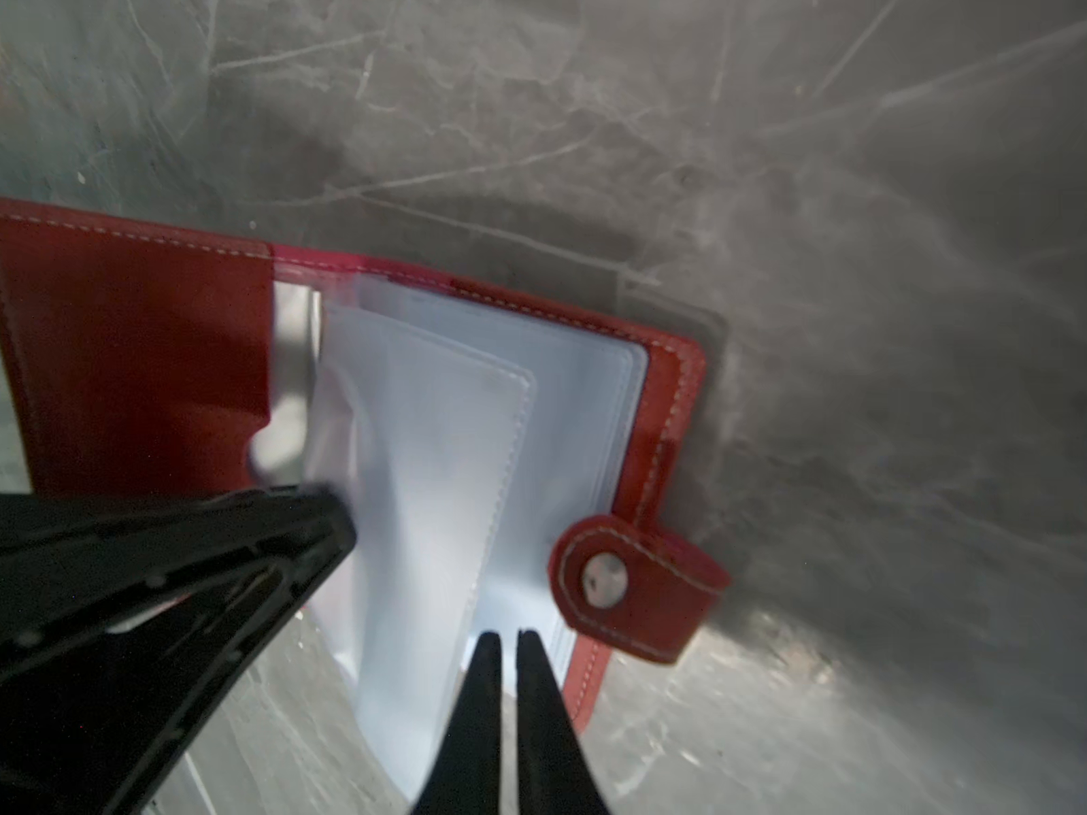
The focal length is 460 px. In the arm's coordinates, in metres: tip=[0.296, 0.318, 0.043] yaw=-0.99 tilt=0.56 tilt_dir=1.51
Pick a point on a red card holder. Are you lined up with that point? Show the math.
Red card holder: pixel (125, 367)
Where the gripper would land: (529, 611)
Error right in the image ≈ -0.089 m
Error up in the image ≈ 0.055 m
Image right, in the arm's axes = (cos(yaw), sin(yaw)) = (cos(-0.99), sin(-0.99)) = (0.549, -0.836)
Image up, in the arm's axes = (-sin(yaw), cos(yaw)) = (0.836, 0.549)
Move = error right * image right + error up * image up = -0.089 * (0.549, -0.836) + 0.055 * (0.836, 0.549) = (-0.003, 0.105) m
New position = tip + move = (0.296, 0.318) + (-0.003, 0.105) = (0.293, 0.423) m
Length of the move = sqrt((-0.003)^2 + 0.105^2) = 0.105 m
Lined up (within 0.02 m)? 0.105 >= 0.02, so no
